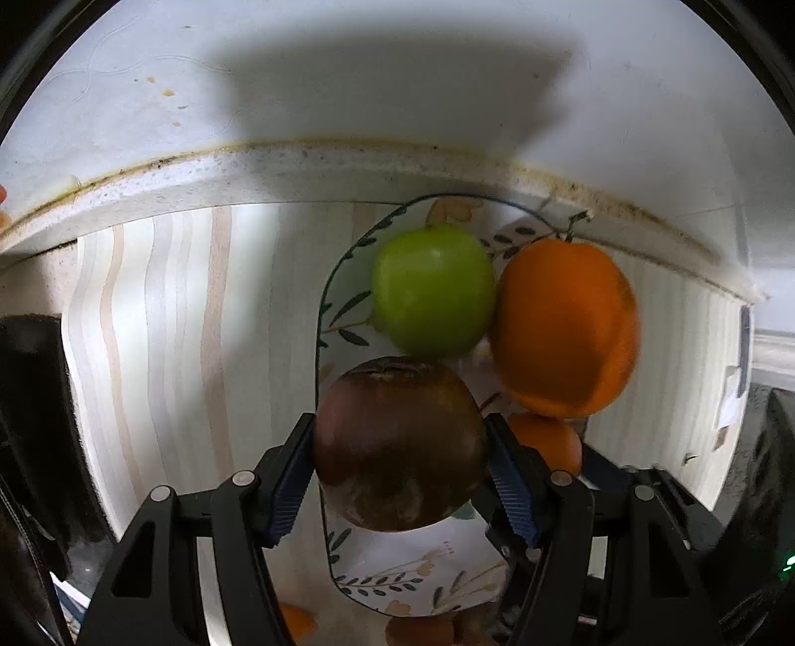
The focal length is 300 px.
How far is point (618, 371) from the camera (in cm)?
10.0
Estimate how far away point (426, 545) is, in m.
0.166
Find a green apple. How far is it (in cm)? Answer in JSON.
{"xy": [433, 291], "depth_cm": 10.5}
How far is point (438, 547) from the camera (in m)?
0.168
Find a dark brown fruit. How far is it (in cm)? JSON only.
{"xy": [398, 443], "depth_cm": 8.2}
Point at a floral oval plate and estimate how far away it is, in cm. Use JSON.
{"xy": [423, 582], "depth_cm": 16.5}
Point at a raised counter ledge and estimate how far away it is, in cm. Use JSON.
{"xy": [298, 169], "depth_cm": 11.0}
